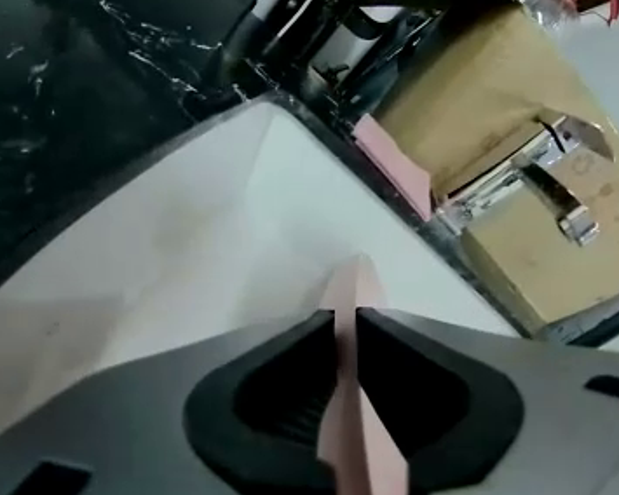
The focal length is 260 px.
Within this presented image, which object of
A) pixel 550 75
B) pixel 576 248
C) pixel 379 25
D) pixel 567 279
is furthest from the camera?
pixel 379 25

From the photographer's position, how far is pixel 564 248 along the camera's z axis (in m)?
0.307

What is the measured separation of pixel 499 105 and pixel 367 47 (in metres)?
0.936

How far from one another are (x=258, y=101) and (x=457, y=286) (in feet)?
0.869

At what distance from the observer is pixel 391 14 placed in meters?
0.765

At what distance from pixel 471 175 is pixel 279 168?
0.721 feet

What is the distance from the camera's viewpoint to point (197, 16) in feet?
0.449

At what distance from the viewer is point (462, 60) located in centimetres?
22.4

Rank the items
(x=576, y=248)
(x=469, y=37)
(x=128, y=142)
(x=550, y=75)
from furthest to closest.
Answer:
(x=576, y=248) > (x=469, y=37) > (x=550, y=75) > (x=128, y=142)

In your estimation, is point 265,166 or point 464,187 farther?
point 464,187

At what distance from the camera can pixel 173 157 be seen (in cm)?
9.5

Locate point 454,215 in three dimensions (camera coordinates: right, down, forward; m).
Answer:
(0.160, -0.030, 0.268)

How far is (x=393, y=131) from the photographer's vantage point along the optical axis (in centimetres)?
33.4

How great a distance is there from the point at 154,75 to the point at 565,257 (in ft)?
1.748

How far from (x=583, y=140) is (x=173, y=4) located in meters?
0.373

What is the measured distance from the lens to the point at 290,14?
13.40 inches

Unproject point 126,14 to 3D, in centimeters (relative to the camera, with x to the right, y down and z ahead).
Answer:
(-10.1, -11.1, 8.9)

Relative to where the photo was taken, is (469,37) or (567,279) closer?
(469,37)

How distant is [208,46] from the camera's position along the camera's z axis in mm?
128

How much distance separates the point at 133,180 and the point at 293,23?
1.501 feet

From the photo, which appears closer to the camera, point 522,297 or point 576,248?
point 576,248

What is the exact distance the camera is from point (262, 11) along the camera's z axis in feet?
1.005

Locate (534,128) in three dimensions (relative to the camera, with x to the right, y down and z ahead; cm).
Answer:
(23.6, -11.2, 19.8)
